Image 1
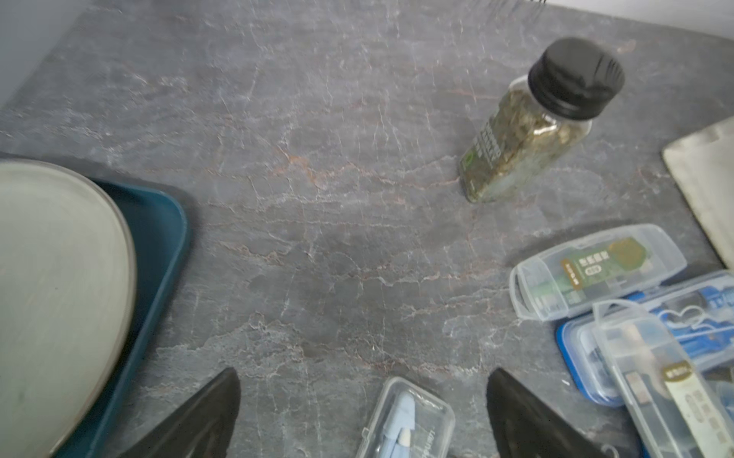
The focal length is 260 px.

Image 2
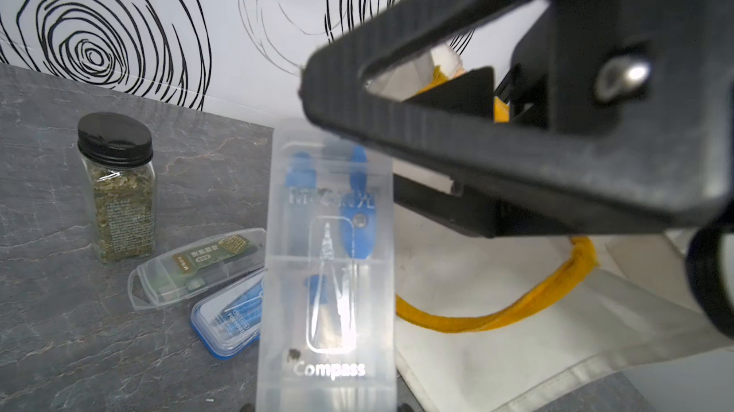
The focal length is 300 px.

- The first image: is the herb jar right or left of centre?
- right
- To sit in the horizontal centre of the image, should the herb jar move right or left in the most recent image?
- right
